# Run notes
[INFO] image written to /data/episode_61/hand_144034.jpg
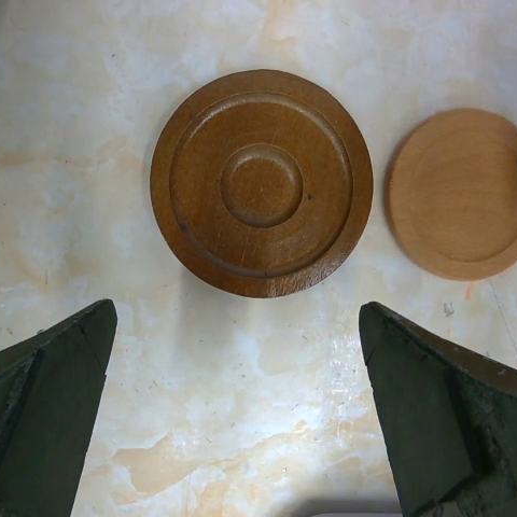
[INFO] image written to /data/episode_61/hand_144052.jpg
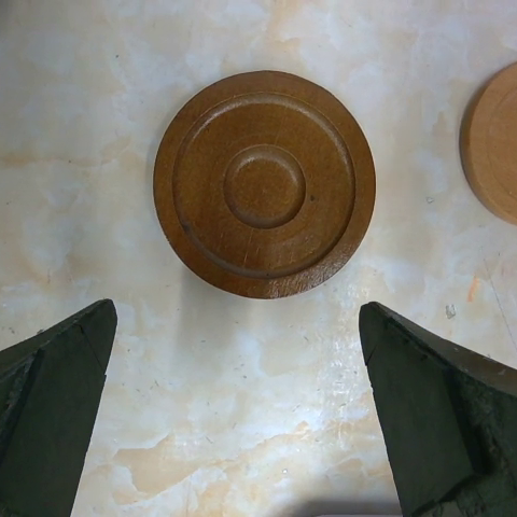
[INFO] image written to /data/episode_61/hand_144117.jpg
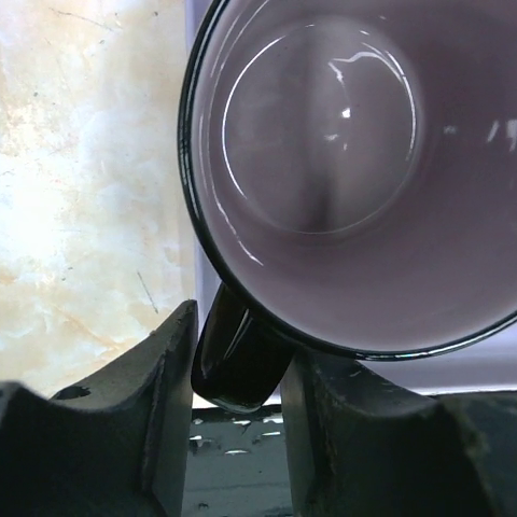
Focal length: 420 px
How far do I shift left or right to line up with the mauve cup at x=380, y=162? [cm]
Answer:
right 5.3
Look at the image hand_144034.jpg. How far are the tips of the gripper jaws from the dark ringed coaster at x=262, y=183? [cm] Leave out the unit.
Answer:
8.4
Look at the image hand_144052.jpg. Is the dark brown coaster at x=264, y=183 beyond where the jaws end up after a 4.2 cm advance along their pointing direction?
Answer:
Yes.
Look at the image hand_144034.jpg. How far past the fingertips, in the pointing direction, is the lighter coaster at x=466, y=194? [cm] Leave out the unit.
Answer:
8.6
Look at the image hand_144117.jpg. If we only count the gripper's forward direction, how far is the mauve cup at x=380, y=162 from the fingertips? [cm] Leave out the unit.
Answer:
4.8
